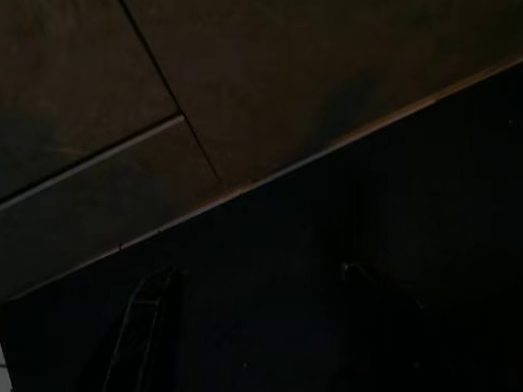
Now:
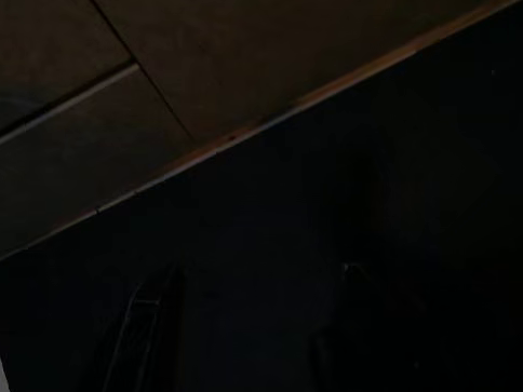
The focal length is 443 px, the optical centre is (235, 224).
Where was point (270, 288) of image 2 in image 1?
[291, 330]
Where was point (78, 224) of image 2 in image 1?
[99, 260]
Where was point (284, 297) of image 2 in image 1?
[305, 339]
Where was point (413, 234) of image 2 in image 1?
[433, 278]
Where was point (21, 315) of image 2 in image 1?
[37, 352]
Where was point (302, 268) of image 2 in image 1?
[322, 310]
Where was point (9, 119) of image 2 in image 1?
[57, 165]
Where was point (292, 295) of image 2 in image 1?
[312, 337]
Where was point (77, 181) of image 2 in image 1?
[107, 222]
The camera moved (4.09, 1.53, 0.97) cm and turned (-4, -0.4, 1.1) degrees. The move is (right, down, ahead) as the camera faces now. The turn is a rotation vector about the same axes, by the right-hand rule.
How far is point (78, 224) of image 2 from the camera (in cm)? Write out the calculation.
Same point in image 1: (99, 260)
Lens distortion: small
Without the rotation = (99, 260) rotated by (4, 0.4, -1.1) degrees = (103, 232)
Disparity in x = 103 - 78 = 25 px
Pixels from centre = 103 - 235 = -132 px
Depth = (focal length · move right - pixels from centre · move ahead) / disparity = (443 · 4.09 - (-132) · 0.97) / 25 = (1811.87 - (-128.04)) / 25 = 1939.91 / 25 = 77.6 cm
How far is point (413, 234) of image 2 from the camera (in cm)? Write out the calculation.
Same point in image 1: (433, 278)
Lens distortion: small
Without the rotation = (433, 278) rotated by (4, 0.4, -1.1) degrees = (436, 243)
Disparity in x = 436 - 413 = 23 px
Pixels from centre = 436 - 235 = 201 px
Depth = (focal length · move right - pixels from centre · move ahead) / disparity = (443 · 4.09 - 201 · 0.97) / 23 = (1811.87 - 194.97) / 23 = 1616.9 / 23 = 70.3 cm
